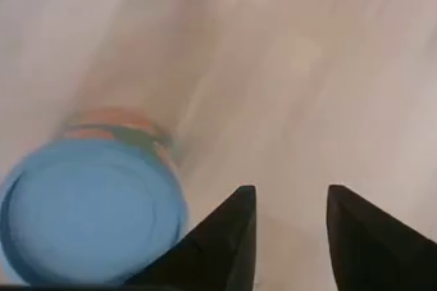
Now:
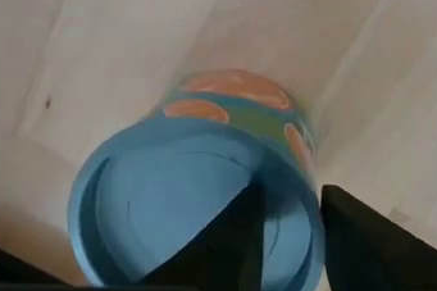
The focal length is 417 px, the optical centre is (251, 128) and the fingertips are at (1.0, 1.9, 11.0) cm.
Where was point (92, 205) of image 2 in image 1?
[7, 216]
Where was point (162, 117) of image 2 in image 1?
[64, 140]
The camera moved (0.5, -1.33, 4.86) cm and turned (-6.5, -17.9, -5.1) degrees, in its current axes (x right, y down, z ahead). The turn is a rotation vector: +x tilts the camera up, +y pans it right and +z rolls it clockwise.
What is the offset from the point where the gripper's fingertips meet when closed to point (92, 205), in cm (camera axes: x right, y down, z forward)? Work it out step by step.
Match in image 1: (7, 216)
Lens distortion: small
Corrected for the turn = (7, 216) rotated by (6.5, 17.9, 5.1) degrees = (157, 146)
Shift in x = 157 - 92 = 65 px
Pixels from centre = 157 - 251 = -94 px
Depth = (focal length * move right - pixels from centre * move ahead) / shift = (417 * 0.5 - (-94) * 4.86) / 65 = (208.5 - (-456.84)) / 65 = 665.34 / 65 = 10.2 cm
Right of the camera = (x - centre x) * depth / focal length = (92 - 251) * 10.2 / 417 = -3.9 cm
Down from the camera = (y - centre y) * depth / focal length = (205 - 128) * 10.2 / 417 = 1.9 cm
Offset = (right, down, depth) - fingertips = (-3.9, 1.9, 10.2) - (1.0, 1.9, 11.0) = (-4.9, 0.0, -0.8) cm
Between the fingers? maybe
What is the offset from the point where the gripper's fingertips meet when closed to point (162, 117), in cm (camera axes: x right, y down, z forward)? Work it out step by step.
Match in image 1: (64, 140)
Lens distortion: small
Corrected for the turn = (64, 140) rotated by (6.5, 17.9, 5.1) degrees = (206, 83)
Shift in x = 206 - 162 = 44 px
Pixels from centre = 206 - 251 = -45 px
Depth = (focal length * move right - pixels from centre * move ahead) / shift = (417 * 0.5 - (-45) * 4.86) / 44 = (208.5 - (-218.7)) / 44 = 427.2 / 44 = 9.7 cm
Right of the camera = (x - centre x) * depth / focal length = (162 - 251) * 9.7 / 417 = -2.1 cm
Down from the camera = (y - centre y) * depth / focal length = (117 - 128) * 9.7 / 417 = -0.3 cm
Offset = (right, down, depth) - fingertips = (-2.1, -0.3, 9.7) - (1.0, 1.9, 11.0) = (-3.1, -2.2, -1.3) cm
Between the fingers? no
